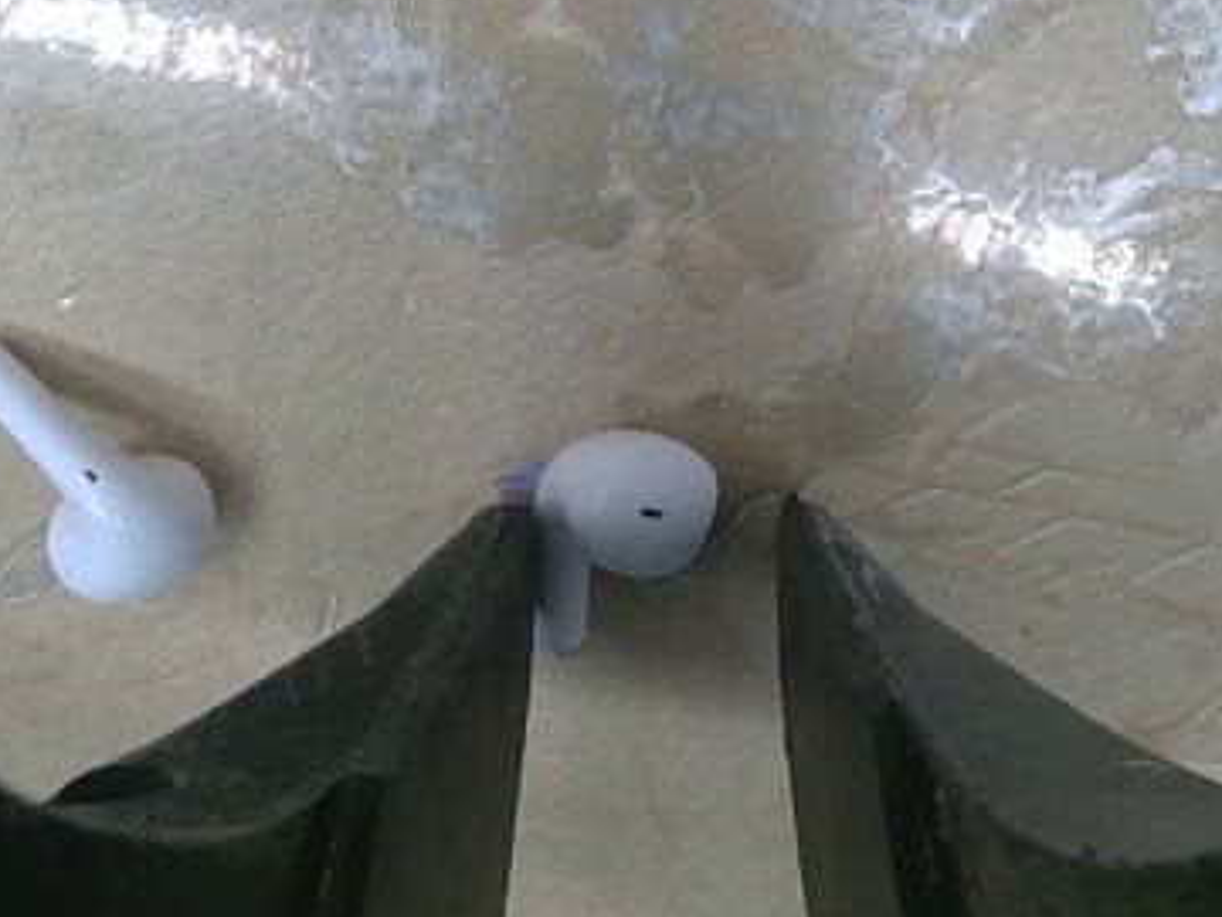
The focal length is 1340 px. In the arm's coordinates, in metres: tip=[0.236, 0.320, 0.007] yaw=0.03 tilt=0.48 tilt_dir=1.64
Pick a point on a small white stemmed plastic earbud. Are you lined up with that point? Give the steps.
Small white stemmed plastic earbud: at (633, 500)
Where the gripper would land: (649, 534)
Gap right in the picture: about -0.002 m
Gap up in the picture: about 0.006 m
Picture right, in the arm's axes = (cos(yaw), sin(yaw)) = (cos(0.03), sin(0.03)) = (1.000, 0.030)
Picture up, in the arm's axes = (-sin(yaw), cos(yaw)) = (-0.030, 1.000)
Move = gap right * picture right + gap up * picture up = -0.002 * (1.000, 0.030) + 0.006 * (-0.030, 1.000) = (-0.002, 0.006) m
Target = tip + move = (0.236, 0.320) + (-0.002, 0.006) = (0.234, 0.326) m
Length of the move = sqrt((-0.002)^2 + 0.006^2) = 0.006 m
Lined up (within 0.02 m)? 0.006 < 0.02, so yes
